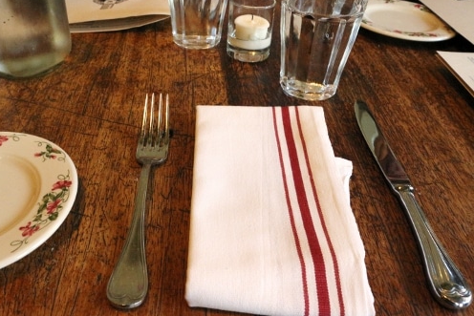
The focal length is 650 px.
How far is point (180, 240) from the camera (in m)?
0.480
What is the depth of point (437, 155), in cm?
57.5
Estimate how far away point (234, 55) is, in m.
0.747
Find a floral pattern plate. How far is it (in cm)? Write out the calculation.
Pixel: (404, 21)
Endpoints: (365, 11), (455, 33)
Apparent span = √((455 - 365)² + (33 - 11)²) = 93 px
Real span ≈ 12.2 cm
Distance = focal length × real span / apparent span = 650 × 12.2 / 93 = 85.3 cm
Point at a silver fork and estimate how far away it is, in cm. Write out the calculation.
Pixel: (134, 244)
Endpoints: (124, 307), (161, 95)
Apparent span = √((161 - 124)² + (307 - 95)²) = 215 px
Real span ≈ 15.7 cm
Distance = focal length × real span / apparent span = 650 × 15.7 / 215 = 47.5 cm
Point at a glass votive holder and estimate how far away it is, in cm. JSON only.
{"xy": [250, 27], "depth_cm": 72.2}
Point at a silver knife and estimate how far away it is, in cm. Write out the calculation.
Pixel: (421, 229)
Endpoints: (356, 101), (462, 307)
Apparent span = √((462 - 356)² + (307 - 101)²) = 232 px
Real span ≈ 17.1 cm
Distance = focal length × real span / apparent span = 650 × 17.1 / 232 = 47.9 cm
